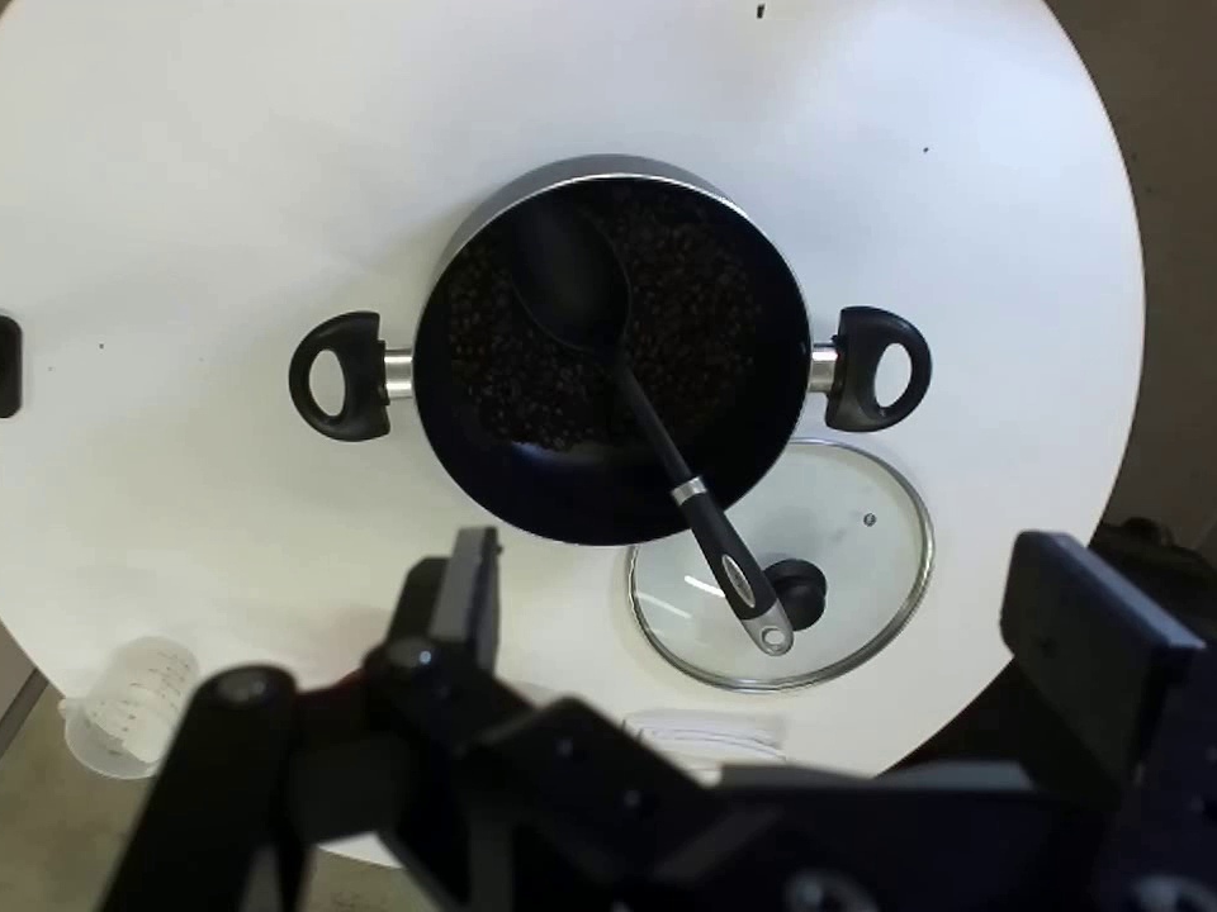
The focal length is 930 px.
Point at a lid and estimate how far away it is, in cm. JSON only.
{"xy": [829, 521], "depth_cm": 73.4}
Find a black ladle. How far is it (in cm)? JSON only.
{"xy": [564, 267], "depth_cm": 62.3}
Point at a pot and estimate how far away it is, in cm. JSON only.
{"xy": [581, 495], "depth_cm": 68.1}
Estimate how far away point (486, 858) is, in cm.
9.9
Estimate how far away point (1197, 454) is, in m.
1.617
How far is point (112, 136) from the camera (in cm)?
58.6
